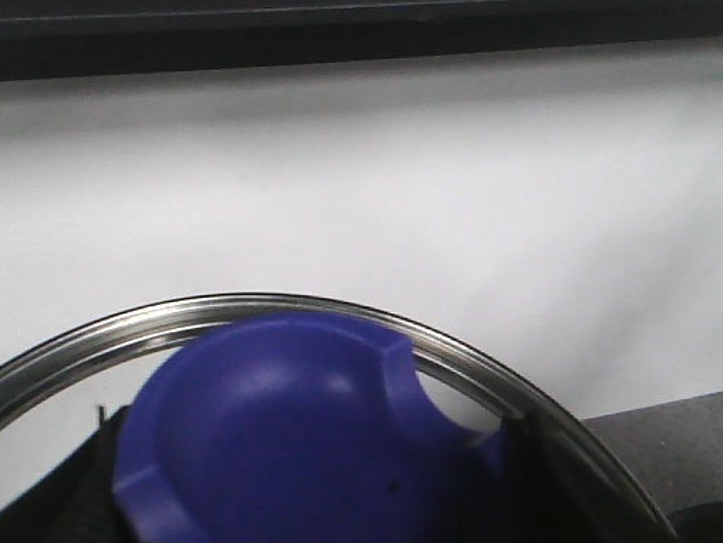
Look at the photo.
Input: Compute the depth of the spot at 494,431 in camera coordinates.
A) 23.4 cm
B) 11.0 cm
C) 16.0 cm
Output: B
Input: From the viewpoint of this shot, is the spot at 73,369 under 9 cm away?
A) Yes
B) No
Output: B
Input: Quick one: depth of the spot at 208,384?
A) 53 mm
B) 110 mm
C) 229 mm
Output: B
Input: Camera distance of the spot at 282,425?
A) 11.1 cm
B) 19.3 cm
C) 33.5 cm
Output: A
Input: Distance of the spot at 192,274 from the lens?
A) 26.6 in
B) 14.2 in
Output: B
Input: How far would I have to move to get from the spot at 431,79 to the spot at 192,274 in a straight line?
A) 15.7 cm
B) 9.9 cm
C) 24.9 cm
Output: A
